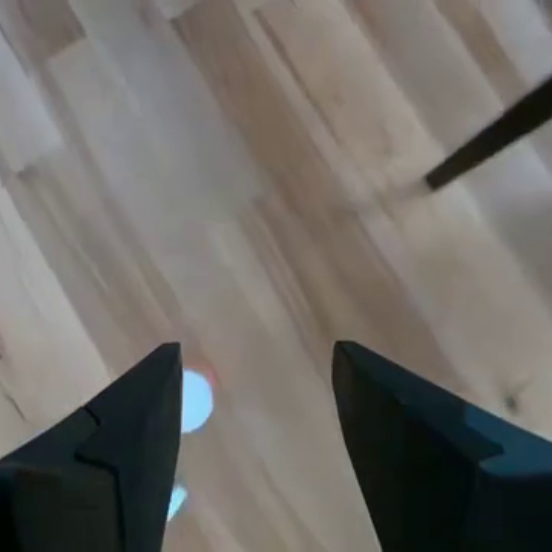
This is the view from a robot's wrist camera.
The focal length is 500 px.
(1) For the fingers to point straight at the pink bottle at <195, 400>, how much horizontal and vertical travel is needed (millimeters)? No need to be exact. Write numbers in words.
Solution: Left twenty-four millimetres / down one hundred four millimetres.
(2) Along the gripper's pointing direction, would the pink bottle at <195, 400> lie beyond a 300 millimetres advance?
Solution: No.
